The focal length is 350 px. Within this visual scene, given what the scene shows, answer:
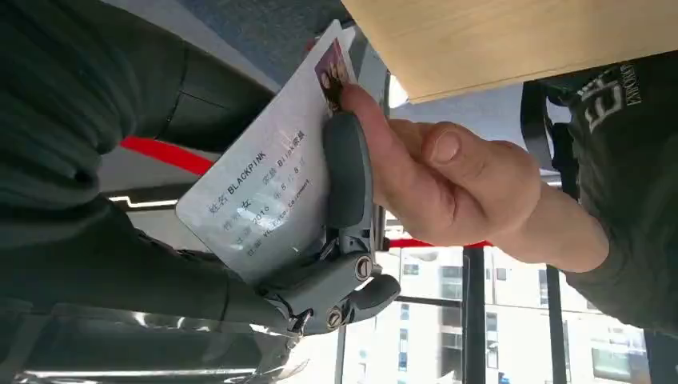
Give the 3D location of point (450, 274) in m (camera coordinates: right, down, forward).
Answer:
(1.025, 0.737, 3.199)

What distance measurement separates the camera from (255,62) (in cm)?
177.8

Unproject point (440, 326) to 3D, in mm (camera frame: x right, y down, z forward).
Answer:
(906, 1189, 3114)

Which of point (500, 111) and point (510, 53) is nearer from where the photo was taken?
point (510, 53)

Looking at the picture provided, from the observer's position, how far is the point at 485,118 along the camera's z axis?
206.6cm

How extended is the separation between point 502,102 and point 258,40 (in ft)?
4.304

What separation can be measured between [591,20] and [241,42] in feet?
5.054

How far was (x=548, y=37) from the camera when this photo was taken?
441mm

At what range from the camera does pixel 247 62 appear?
178.6cm

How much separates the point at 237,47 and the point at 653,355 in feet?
10.365

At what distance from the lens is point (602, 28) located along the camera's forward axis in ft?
1.379

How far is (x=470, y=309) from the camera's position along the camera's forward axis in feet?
9.584

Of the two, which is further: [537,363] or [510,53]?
[537,363]

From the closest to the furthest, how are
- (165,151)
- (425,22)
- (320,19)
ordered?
1. (425,22)
2. (165,151)
3. (320,19)

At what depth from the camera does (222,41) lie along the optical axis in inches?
64.71

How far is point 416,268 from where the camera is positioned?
3327 mm

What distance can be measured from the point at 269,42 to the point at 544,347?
2.953m

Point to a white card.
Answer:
(272, 184)
